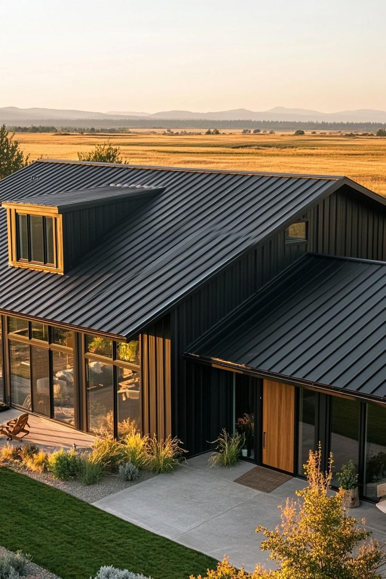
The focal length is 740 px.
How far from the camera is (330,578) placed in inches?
332

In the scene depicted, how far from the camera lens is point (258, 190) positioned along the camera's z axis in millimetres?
20312

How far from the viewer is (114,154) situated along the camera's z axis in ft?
161

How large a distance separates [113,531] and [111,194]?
11.0 meters

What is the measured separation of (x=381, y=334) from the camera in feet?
49.7

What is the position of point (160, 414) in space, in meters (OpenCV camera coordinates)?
(-0.73, 2.81, 16.59)

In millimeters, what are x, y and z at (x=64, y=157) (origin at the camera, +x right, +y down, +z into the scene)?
(-12998, -13391, 74812)

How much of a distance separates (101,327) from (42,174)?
12.8 m

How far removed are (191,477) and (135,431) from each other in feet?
6.86

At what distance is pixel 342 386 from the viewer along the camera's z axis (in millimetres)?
14078

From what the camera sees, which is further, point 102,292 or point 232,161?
point 232,161

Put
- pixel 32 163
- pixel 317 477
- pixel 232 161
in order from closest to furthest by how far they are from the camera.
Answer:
pixel 317 477 < pixel 32 163 < pixel 232 161

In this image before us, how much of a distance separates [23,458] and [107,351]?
121 inches

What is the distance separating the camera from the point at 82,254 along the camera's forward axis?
20.2m

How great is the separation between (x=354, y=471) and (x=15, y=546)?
21.8 ft

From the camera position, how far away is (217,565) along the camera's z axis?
11.0 meters

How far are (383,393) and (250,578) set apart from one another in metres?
5.41

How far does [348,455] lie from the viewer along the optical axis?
48.7 feet

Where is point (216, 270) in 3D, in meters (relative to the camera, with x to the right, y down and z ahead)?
(0.52, -0.42, 16.69)

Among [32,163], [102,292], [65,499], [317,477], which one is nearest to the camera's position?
[317,477]

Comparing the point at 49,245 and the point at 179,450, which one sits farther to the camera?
the point at 49,245

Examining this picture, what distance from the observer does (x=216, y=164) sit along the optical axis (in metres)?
63.8
